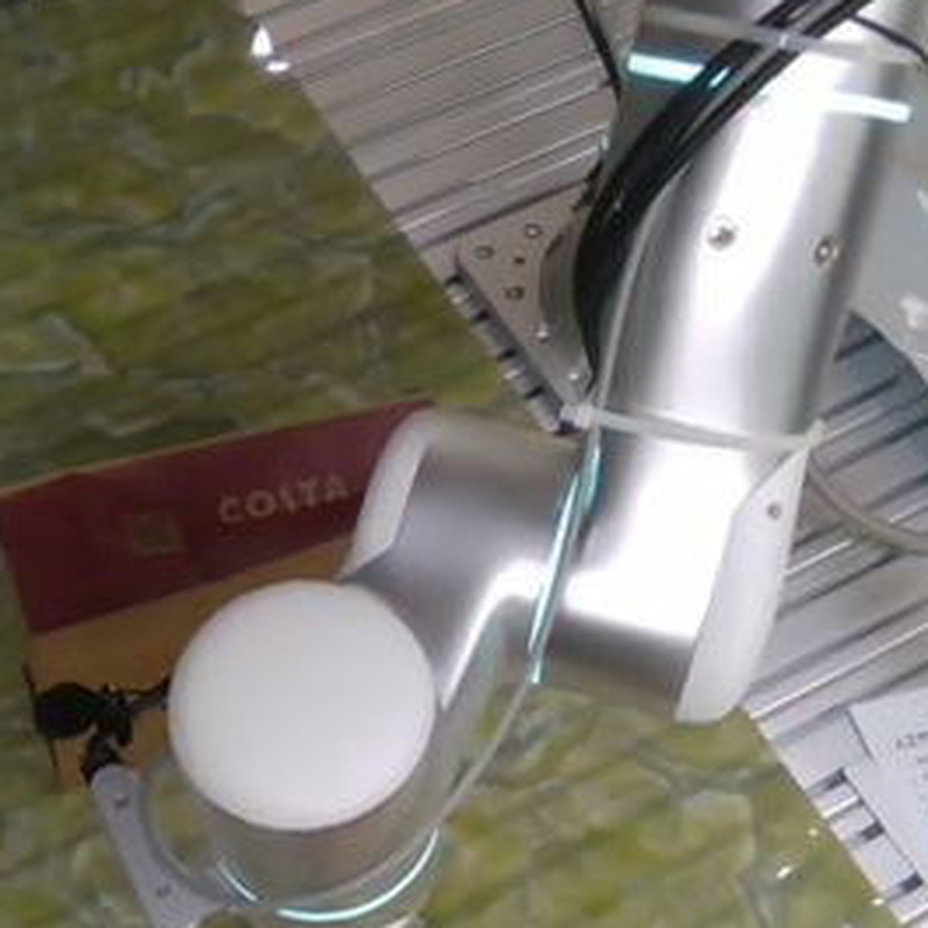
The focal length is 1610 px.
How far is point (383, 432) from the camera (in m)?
0.639
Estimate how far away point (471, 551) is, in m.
0.598
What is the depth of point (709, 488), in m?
0.592
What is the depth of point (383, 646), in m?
0.535
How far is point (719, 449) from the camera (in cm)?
58.8
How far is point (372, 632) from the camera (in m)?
0.537
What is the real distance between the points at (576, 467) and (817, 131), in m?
0.150
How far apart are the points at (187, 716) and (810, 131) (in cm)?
28.8
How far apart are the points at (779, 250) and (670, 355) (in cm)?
5.1
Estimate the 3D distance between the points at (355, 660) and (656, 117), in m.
0.219
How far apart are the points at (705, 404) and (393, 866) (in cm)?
21.1
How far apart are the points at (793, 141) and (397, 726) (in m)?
0.240
